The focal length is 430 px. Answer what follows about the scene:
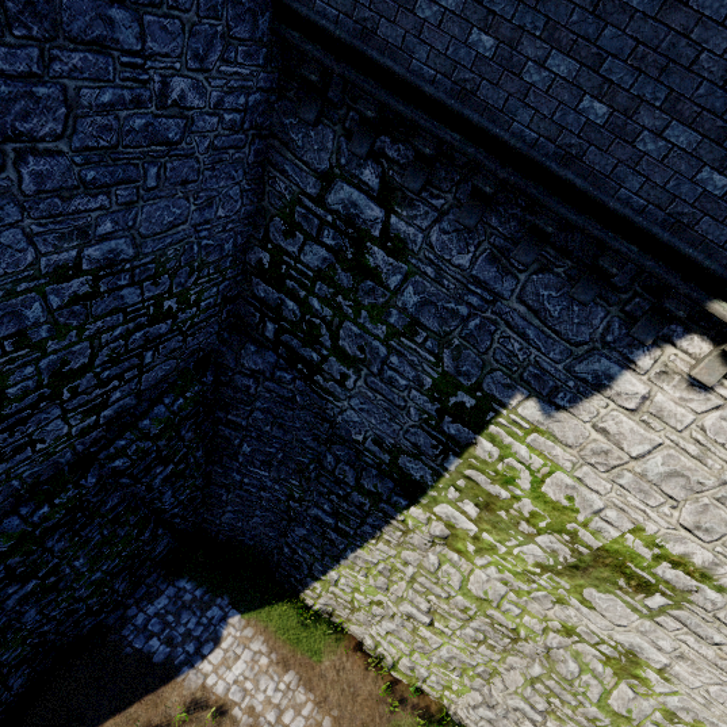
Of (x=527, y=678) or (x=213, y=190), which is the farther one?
(x=527, y=678)

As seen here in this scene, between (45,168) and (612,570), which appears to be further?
(612,570)

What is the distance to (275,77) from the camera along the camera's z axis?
23.2 ft

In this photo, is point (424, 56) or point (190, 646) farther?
point (190, 646)

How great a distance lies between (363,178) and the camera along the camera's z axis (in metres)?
7.20

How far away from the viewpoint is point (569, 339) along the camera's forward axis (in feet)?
21.8

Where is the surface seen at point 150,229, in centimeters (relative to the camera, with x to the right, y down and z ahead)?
(-314, -197, 677)

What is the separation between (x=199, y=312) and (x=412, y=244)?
15.1 ft

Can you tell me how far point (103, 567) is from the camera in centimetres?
1015

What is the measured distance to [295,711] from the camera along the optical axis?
11.1m

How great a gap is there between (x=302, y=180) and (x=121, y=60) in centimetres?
316

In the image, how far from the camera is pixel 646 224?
5.04 metres

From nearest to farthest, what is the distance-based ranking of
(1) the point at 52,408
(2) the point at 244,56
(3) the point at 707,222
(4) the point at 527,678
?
(3) the point at 707,222 < (2) the point at 244,56 < (1) the point at 52,408 < (4) the point at 527,678

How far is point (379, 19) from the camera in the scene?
18.4 ft

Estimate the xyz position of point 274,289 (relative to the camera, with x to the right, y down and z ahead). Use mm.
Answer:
(-1848, -1535, 9340)

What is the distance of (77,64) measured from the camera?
187 inches

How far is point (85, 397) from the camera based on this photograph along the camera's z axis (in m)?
7.74

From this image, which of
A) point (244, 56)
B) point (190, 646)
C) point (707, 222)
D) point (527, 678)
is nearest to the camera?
point (707, 222)

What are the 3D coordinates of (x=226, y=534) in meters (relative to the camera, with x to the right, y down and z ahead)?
(-4.14, 5.24, 13.19)

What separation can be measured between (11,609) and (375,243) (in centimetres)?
995

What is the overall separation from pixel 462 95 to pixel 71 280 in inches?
222

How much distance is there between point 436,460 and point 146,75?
7875 mm

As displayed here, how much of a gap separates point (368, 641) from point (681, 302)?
12.2 meters
